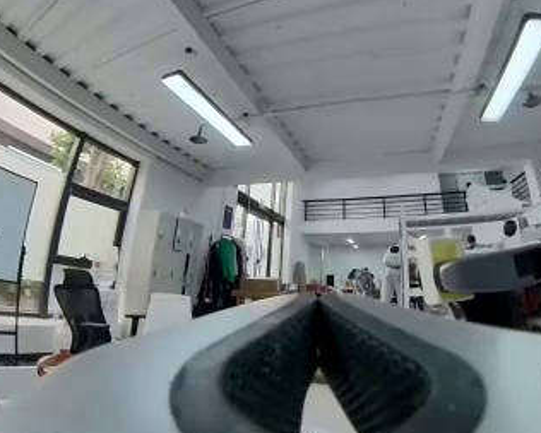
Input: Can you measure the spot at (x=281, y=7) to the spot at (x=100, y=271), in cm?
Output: 306.0 centimeters
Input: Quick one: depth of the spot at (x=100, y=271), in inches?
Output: 104.7 inches
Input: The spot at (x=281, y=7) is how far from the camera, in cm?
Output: 142.7 centimeters
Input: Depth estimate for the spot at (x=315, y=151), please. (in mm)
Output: 3647 millimeters
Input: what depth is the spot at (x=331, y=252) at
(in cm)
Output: 548.2 centimeters
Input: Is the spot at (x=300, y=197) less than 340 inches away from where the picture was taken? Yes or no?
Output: Yes
